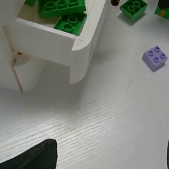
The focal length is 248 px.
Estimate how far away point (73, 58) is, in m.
0.274
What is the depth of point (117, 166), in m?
0.377
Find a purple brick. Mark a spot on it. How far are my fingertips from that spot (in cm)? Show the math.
Where the fingertips would meet: at (110, 145), depth ≈ 14.9 cm
Purple brick: at (155, 58), depth ≈ 43.5 cm
Ahead = object depth − fingertip depth = 43.5 − 14.9 = 28.6 cm
Right of the fingertips ≈ 6.9 cm
Down from the fingertips ≈ -12.1 cm
Straight-line distance = √(ahead² + right² + down²) = √(28.6² + 6.9² + (-12.1)²) = 31.8 cm
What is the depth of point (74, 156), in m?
0.370
